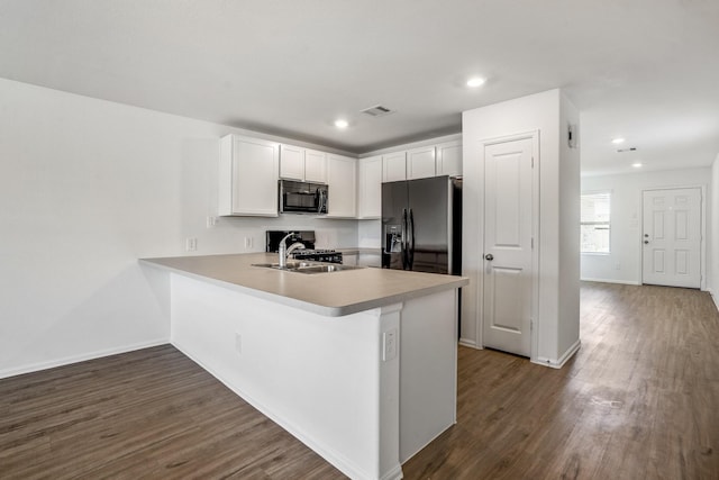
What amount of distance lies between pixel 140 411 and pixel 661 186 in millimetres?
8890

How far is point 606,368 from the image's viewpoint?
9.79 ft

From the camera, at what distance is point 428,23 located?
6.63 ft

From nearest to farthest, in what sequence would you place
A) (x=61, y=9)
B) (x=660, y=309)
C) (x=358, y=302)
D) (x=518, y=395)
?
1. (x=358, y=302)
2. (x=61, y=9)
3. (x=518, y=395)
4. (x=660, y=309)

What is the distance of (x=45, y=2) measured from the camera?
1.86 m

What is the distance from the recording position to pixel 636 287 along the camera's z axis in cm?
703

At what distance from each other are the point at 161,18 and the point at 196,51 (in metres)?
0.36

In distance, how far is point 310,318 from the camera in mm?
1881

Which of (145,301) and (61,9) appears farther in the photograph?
(145,301)

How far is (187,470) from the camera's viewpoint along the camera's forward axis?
171 centimetres

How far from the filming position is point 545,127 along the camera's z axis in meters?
2.99

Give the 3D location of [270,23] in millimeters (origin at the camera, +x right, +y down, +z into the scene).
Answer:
(-501, -1216, 2031)

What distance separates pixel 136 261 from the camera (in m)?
3.41

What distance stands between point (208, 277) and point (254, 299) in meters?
0.31

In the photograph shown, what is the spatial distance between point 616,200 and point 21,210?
30.4 feet

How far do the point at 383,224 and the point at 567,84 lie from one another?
7.04ft

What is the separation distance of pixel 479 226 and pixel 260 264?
6.64 ft

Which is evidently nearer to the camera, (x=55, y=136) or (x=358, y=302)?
(x=358, y=302)

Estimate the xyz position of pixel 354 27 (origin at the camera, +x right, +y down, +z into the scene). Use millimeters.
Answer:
(-29, -1217, 2076)

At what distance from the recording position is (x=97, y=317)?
3221 mm

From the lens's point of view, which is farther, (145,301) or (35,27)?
(145,301)

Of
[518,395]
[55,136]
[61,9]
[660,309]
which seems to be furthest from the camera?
[660,309]

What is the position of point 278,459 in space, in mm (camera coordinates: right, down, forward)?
(-404, 1086, 1795)
